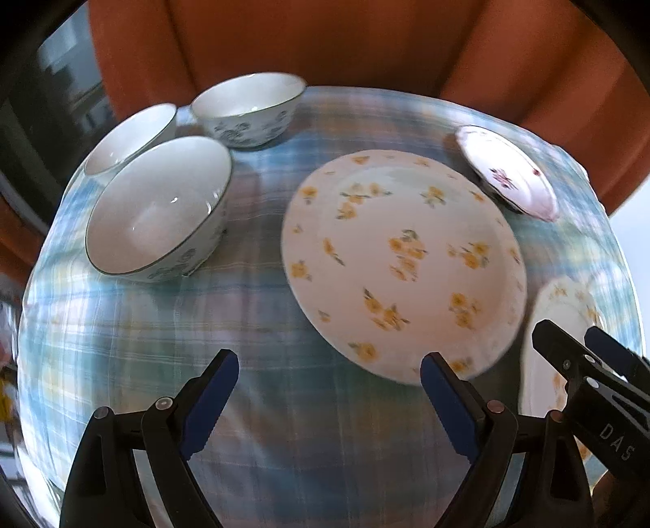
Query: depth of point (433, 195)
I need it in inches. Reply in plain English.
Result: Around 8 inches.
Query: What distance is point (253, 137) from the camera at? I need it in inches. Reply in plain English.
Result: Looks like 8 inches.
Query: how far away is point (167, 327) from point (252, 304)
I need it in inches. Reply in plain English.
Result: I'd say 3 inches.
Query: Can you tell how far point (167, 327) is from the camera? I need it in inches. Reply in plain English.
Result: It's roughly 7 inches from the lens.
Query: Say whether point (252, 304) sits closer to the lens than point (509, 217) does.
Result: Yes
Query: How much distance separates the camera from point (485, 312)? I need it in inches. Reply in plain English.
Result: It's 6 inches away.
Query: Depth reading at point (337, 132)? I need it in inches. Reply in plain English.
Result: Maybe 10 inches.
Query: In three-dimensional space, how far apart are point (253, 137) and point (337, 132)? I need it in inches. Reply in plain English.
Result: I get 4 inches.
